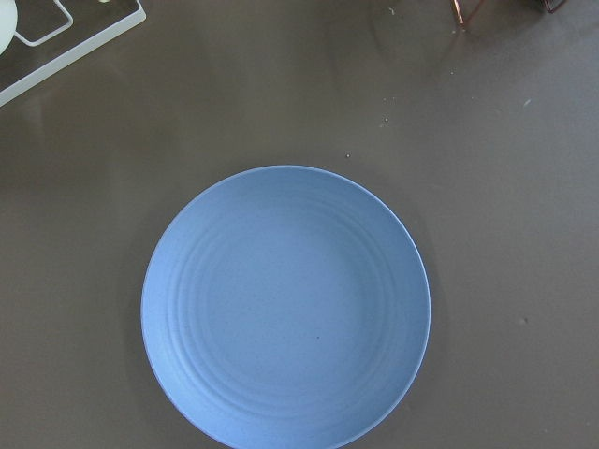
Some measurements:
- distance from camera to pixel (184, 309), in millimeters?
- The depth is 353 mm.
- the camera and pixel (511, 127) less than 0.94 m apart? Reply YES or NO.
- YES
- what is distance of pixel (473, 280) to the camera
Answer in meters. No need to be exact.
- It's roughly 0.38 m from the lens.
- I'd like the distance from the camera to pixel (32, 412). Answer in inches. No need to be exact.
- Around 14 in.
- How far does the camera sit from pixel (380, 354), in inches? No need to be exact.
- The camera is 14 in from pixel (380, 354).
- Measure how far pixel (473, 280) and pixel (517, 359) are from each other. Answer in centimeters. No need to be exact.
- Roughly 8 cm in a straight line.
